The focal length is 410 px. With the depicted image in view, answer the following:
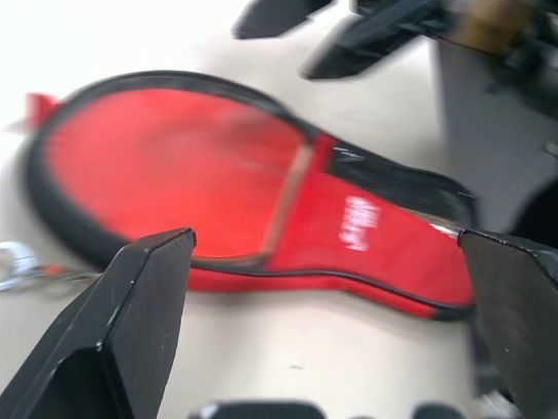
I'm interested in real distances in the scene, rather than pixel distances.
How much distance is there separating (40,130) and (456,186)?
25.0 cm

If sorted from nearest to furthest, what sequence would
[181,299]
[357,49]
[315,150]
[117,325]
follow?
[117,325] → [181,299] → [357,49] → [315,150]

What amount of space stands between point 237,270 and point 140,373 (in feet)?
0.369

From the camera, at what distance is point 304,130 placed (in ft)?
0.850

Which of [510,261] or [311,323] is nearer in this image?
[510,261]

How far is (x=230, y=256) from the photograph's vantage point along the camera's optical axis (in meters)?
0.186

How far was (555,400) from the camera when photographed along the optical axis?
6.6cm

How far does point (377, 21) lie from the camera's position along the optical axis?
0.176m

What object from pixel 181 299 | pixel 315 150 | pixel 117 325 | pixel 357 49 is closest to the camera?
pixel 117 325

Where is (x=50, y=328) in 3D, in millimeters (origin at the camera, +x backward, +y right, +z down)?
(-63, -35, 18)

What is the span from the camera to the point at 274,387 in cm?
17.1

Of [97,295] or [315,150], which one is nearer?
[97,295]

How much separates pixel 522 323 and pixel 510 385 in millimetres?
15

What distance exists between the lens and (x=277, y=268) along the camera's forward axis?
0.187 metres

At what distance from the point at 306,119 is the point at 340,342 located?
166 millimetres

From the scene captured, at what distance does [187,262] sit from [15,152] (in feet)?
0.577

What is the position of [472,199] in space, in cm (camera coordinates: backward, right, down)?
(-26.5, 13.0, -0.7)

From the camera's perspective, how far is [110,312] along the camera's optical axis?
0.063m

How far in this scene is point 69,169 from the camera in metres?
0.199

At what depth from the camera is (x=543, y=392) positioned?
69mm

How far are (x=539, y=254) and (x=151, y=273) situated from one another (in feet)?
0.241

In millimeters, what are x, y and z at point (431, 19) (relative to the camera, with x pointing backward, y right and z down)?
(-187, 72, -90)

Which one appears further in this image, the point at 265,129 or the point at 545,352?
the point at 265,129
